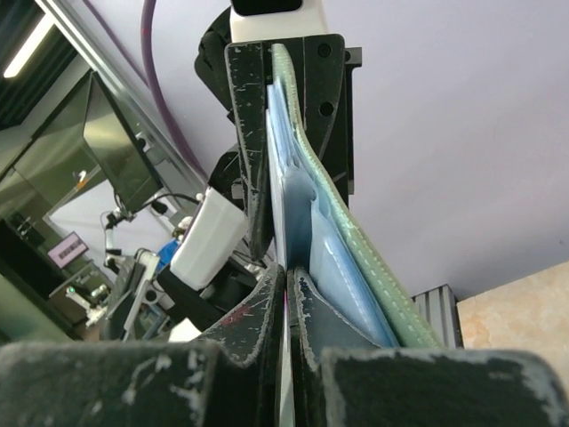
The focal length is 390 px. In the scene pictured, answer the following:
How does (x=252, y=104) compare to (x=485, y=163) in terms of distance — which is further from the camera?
(x=485, y=163)

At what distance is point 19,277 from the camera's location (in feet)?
14.707

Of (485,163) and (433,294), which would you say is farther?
(433,294)

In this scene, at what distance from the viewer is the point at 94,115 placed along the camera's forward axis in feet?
2.318

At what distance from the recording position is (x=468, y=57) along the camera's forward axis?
567 mm

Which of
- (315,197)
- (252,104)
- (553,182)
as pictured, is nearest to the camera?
(315,197)

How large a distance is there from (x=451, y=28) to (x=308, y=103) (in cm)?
47.3

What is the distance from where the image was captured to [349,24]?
594 millimetres

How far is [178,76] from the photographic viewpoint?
0.710 meters

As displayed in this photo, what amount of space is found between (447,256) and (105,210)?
3.486 m

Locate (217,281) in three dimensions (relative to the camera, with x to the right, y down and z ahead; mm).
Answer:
(-91, 93, 526)

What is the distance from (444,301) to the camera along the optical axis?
28.35 inches

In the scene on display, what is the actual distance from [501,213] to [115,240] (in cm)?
356.3

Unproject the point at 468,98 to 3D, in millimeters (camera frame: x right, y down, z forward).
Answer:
(290, -181, 591)

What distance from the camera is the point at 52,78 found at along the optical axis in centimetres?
392.9

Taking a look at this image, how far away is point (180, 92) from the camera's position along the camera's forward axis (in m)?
0.723

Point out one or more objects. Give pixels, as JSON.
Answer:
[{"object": "card", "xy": [279, 186]}]

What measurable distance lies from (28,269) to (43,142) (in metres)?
1.467
